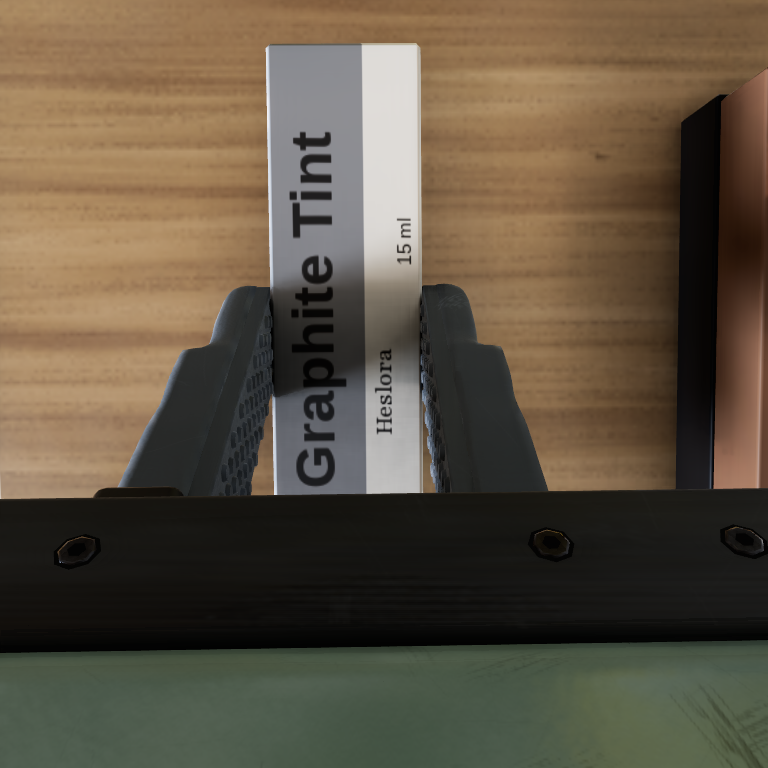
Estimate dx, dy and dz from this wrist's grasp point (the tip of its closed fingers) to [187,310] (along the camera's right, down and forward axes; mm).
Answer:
(-51, -7, 40)

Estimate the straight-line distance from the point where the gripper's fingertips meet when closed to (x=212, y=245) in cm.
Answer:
6.4

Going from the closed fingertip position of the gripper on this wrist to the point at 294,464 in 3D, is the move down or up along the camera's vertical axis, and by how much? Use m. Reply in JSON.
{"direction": "down", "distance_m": 0.034}

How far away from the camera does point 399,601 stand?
0.065m

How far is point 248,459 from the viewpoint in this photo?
0.412 ft

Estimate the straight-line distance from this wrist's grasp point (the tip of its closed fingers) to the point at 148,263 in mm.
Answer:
77

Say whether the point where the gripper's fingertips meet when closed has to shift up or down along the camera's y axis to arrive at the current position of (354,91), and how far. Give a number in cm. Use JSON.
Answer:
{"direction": "up", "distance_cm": 5.0}

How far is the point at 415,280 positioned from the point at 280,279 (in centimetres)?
3.1

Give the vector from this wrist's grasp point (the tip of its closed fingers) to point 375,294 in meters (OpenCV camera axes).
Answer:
(0.007, -0.005, -0.011)

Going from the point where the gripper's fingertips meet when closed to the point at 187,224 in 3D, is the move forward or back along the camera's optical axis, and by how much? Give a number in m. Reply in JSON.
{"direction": "forward", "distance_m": 0.039}

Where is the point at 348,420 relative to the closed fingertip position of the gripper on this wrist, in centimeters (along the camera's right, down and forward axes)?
(0.1, 2.3, -0.9)

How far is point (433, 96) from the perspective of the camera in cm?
20.1

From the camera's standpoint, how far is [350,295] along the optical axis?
152 millimetres

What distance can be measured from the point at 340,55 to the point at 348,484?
3.81 inches

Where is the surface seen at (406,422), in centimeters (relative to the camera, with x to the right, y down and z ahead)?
(0.5, 0.9, 15.4)

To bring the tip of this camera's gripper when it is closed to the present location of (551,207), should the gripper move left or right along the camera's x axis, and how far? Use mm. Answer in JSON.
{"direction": "right", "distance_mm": 60}

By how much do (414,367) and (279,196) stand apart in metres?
0.049

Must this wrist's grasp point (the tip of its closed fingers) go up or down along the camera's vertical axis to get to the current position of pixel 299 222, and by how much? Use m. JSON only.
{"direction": "up", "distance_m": 0.021}

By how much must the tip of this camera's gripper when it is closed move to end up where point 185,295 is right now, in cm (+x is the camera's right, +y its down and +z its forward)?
(-5.2, -1.2, 4.0)

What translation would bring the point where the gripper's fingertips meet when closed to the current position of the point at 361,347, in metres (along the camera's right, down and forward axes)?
(0.004, 0.007, -0.010)
